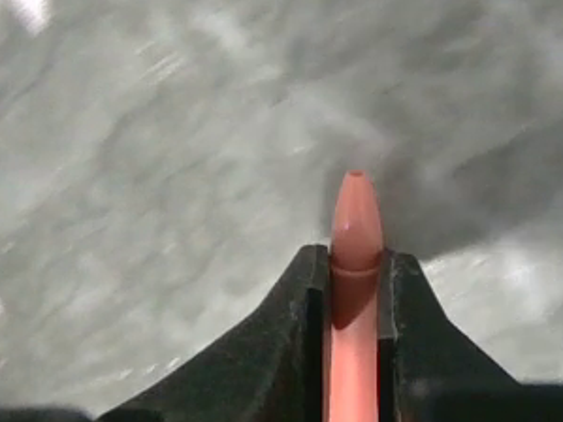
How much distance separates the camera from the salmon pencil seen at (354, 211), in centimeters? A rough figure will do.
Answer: about 14 centimeters
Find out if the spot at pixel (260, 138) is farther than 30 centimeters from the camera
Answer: no
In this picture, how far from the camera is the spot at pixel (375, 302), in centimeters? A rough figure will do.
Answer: about 14 centimeters
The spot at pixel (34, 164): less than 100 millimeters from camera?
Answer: no
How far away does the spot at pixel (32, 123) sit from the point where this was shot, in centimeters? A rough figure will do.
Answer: about 17 centimeters
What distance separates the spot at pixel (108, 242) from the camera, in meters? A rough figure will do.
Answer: about 0.18 meters
